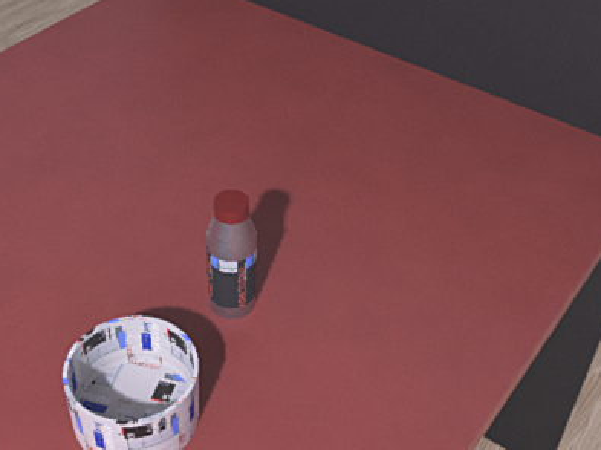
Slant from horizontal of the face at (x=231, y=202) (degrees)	0
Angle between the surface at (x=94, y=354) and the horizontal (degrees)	89
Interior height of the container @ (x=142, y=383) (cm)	5
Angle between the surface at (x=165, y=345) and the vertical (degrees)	1
